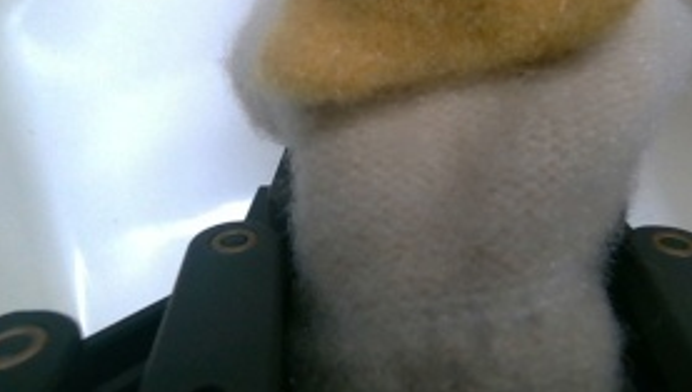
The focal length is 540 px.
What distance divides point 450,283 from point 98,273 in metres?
0.14

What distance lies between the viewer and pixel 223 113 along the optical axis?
17.6 centimetres

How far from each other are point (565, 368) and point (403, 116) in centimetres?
3.7

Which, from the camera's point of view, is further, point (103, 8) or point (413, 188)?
point (103, 8)

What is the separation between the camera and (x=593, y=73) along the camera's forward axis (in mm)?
65

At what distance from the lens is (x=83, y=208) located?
0.18 m

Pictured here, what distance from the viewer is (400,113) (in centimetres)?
6.8

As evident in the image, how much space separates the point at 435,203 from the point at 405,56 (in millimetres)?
19

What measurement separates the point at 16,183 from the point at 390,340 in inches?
6.05

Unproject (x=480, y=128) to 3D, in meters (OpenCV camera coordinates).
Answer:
(0.017, -0.009, 0.067)

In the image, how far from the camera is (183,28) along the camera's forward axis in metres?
0.18

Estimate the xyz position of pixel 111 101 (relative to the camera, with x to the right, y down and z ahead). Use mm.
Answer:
(-76, -31, 180)

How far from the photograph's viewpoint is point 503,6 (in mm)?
63

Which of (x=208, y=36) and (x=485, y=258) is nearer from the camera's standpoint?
(x=485, y=258)

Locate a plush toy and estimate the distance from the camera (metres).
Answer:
(458,248), 0.068 metres

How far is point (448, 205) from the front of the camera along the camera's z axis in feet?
0.22

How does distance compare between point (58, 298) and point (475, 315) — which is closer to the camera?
point (475, 315)

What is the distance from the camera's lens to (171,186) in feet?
0.57
